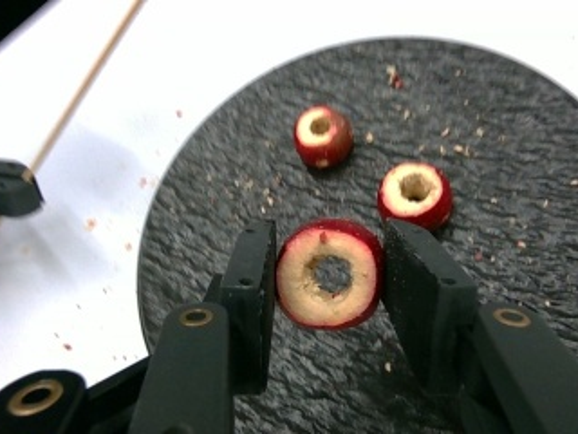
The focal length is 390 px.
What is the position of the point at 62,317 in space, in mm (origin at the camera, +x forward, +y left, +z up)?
(223, 128, -57)

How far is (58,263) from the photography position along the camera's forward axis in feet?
0.794

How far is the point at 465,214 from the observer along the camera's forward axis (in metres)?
0.165

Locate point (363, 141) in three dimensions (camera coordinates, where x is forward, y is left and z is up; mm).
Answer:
(197, -38, 38)

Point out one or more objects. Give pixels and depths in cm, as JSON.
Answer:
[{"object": "plate", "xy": [550, 225], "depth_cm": 14.8}]

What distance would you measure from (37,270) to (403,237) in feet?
0.795

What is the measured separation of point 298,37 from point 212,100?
72 millimetres

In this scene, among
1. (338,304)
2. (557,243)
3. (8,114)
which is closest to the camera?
(338,304)

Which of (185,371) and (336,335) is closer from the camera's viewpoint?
(185,371)

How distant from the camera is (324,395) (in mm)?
149

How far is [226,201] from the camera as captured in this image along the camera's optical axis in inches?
8.05

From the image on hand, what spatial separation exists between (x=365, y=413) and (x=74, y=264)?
18.9 centimetres

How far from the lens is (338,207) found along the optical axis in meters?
0.187

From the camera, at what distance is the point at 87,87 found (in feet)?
1.029

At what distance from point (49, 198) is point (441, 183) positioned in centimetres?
25.5

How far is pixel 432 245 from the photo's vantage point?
84 millimetres

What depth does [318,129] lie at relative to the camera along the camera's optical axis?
192 millimetres

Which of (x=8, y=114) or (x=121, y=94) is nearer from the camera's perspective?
(x=121, y=94)
